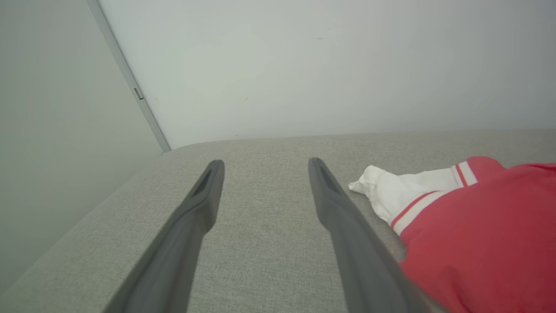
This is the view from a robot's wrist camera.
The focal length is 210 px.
**Question:** Depth to the point at (85, 143), please. A rough figure will do.
**Answer:** That's 511mm.

**Question:** In three-dimensional space, how far apart are the point at (123, 44) and the point at (324, 176)? A rough figure will do.
**Answer:** 741mm or so.

**Question:** How much more remote from the camera is the point at (390, 18) than the point at (324, 176)? A rough figure will do.
**Answer:** 327mm more distance.

**Question:** Is the distance from the camera to the point at (123, 44) greater than the distance to the point at (57, 143)? (Y/N)
**Answer:** Y

**Question:** What's the range from the camera to the point at (389, 51)? A rough figure will do.
**Answer:** It's about 449mm away.

**Question:** Straight-line distance, the point at (57, 143) to the point at (389, 51)? A rough figure will do.
**Answer:** Looks like 758mm.

**Question:** Length of the straight line joining the point at (85, 143) and the point at (399, 61)? A rough figure will do.
**Answer:** About 762mm, straight-line.

